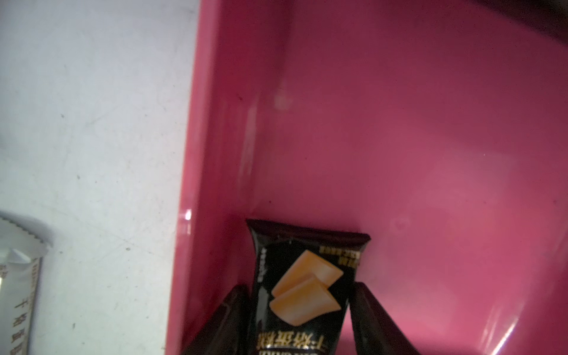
Please compute the straight-line distance between the point at (521,156) and the point at (120,95). I need it in m. -> about 0.191 m
Distance, the point at (398,90) to the black packet at pixel (303,292) in m? -> about 0.090 m
How far away does the point at (398,90) sit from the point where this was shot in m? -> about 0.090 m
Which is nearest the camera out of the black packet at pixel (303,292) and the point at (412,166)? -> the black packet at pixel (303,292)
How far from the point at (68,48) is the point at (412,166) in m? -> about 0.157 m
How far away from the viewer does the point at (521,156) sit in m? -> about 0.099 m
